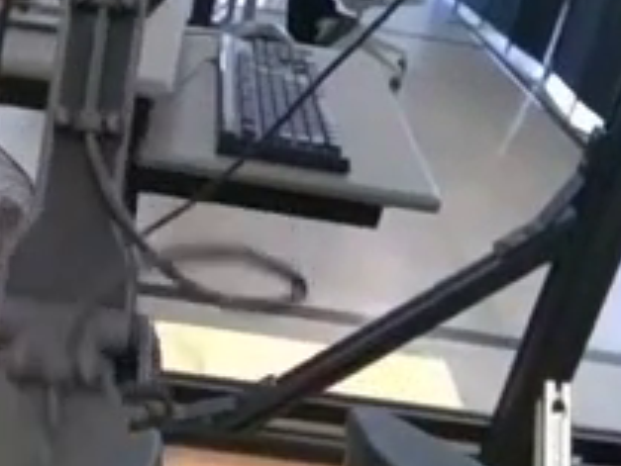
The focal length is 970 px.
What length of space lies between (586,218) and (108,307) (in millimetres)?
392

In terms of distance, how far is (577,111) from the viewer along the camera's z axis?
14.681 feet

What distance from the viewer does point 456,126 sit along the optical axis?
4286mm

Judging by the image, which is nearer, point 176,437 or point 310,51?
point 176,437

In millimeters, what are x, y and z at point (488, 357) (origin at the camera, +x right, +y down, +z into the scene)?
(440, 320, 2535)

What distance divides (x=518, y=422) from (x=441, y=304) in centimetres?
12.6

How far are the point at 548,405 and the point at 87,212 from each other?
443 millimetres

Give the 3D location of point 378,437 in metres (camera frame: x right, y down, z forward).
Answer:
(0.006, 0.021, 0.098)

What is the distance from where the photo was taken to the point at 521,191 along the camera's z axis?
372.5 centimetres

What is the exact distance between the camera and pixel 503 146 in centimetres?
416.3

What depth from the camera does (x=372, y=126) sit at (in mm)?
1264

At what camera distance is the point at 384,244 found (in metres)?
3.059

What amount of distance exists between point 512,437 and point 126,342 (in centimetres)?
44.7

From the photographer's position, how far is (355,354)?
717mm

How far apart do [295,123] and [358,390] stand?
1.420 ft

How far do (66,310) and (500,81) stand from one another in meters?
4.869

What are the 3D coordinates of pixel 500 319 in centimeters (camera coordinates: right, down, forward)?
(48.8, 23.2, 264.7)

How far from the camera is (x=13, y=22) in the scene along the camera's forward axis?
43.34 inches

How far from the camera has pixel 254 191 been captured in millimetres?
1097
